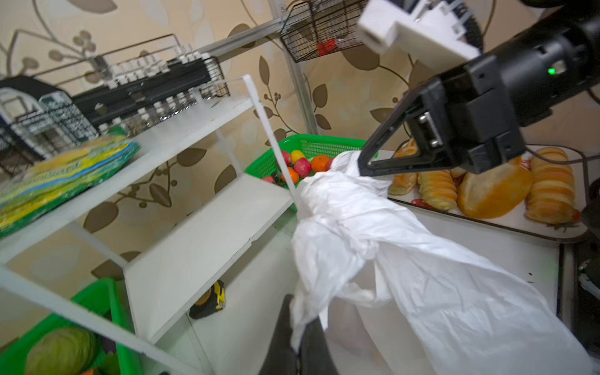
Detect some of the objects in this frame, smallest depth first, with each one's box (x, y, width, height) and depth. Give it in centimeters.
- white metal shelf: [124, 174, 169, 169]; 32.7 cm
- orange fruit: [311, 155, 18, 17]; 64.9 cm
- green plastic basket: [245, 134, 121, 44]; 71.9 cm

